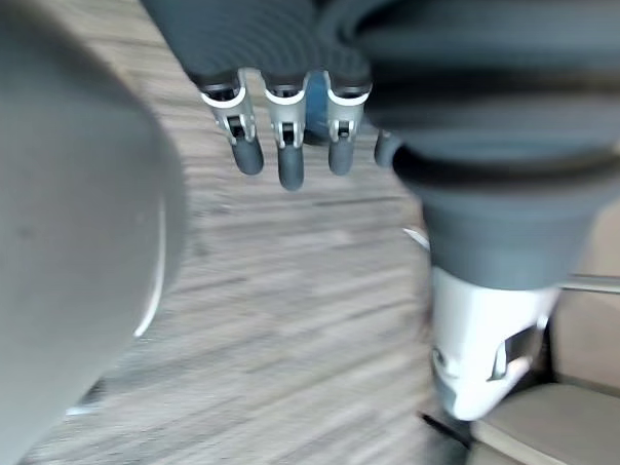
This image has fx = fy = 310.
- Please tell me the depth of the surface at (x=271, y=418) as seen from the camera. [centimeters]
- Estimated at 63.6 centimeters.
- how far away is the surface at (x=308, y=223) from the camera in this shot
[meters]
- Roughly 0.697 meters from the viewpoint.
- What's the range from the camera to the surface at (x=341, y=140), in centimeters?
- Roughly 14.5 centimeters.
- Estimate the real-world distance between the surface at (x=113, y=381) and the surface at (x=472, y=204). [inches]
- Straight line: 24.1 inches.
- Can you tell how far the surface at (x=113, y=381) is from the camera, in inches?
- Looks like 19.9 inches.
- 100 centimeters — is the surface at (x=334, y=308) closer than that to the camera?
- Yes.
